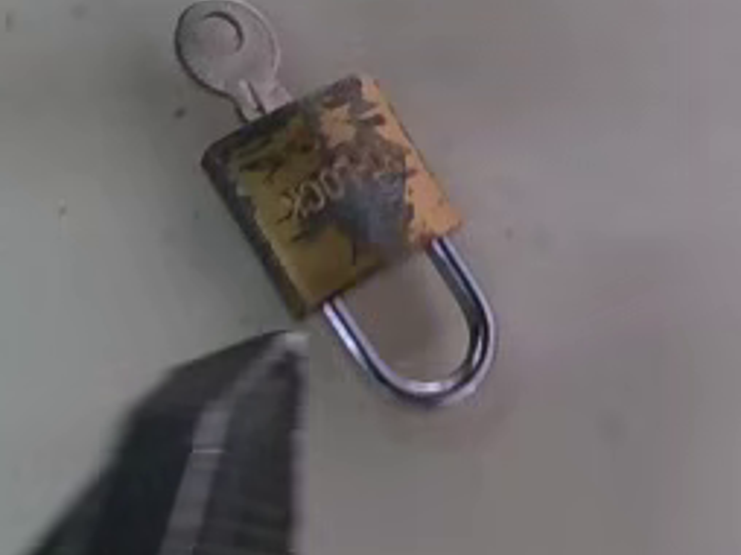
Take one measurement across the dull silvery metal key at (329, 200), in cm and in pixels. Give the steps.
True size ≈ 2.2 cm
Edges: (255, 246), (412, 150)
Size in pixels = √((412 - 255)² + (246 - 150)²) = 184 px
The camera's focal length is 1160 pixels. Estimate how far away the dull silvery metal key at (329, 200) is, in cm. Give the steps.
Depth = focal length × true size / size in pixels = 1160 × 2.2 / 184 = 13.9 cm
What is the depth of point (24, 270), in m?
0.12
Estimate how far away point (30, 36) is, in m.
0.13
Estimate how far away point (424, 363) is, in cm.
13.5
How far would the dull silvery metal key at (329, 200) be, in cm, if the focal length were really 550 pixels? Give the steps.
Depth = focal length × true size / size in pixels = 550 × 2.2 / 184 = 6.6 cm
